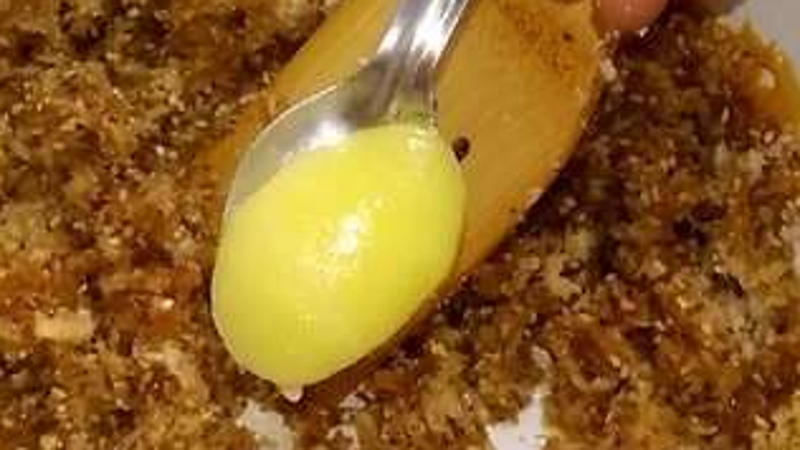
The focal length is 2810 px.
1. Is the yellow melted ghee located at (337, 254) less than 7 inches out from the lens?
no
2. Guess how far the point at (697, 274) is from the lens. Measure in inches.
about 16.9 inches
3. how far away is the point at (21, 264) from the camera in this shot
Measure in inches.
about 17.1 inches
